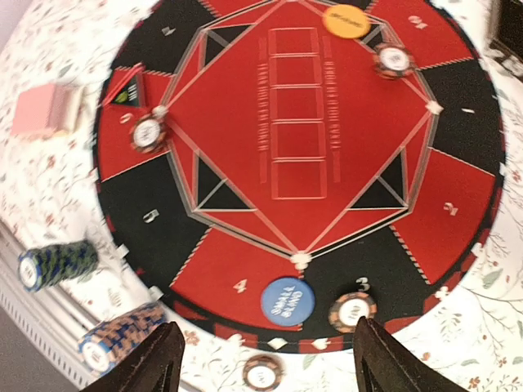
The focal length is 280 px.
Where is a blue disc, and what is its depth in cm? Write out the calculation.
Position in the image: (288, 298)
Endpoints: (261, 302), (314, 302)
Apparent size = 314 - 261 = 53 px
Actual size ≈ 4.8 cm
Distance = focal length * actual size / apparent size = 280 * 4.8 / 53 = 25.4 cm
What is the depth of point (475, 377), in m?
0.214
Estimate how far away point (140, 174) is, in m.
0.273
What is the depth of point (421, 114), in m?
0.243
